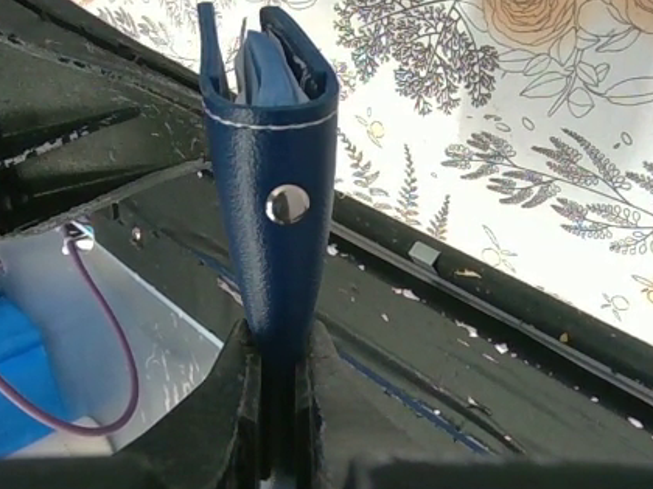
Prompt: Assess if the spot at (442, 407) is at a larger distance from the camera than the spot at (143, 284).
Response: no

Prompt: What's the depth to the spot at (632, 424)? Measure in cm.
Response: roughly 25.6 centimetres

Prompt: So how far away from us is the spot at (101, 373) in this picture? Measure in cm.
Response: roughly 68.1 centimetres

Prompt: quick check: the spot at (644, 325) or the spot at (291, 294) closer to cam?
Response: the spot at (291, 294)

Prompt: Camera distance of the spot at (36, 342)? Measure in cm.
Response: roughly 78.3 centimetres

Prompt: Can you measure the spot at (644, 325) to the spot at (36, 342)? Measure in cm.
Response: roughly 71.7 centimetres

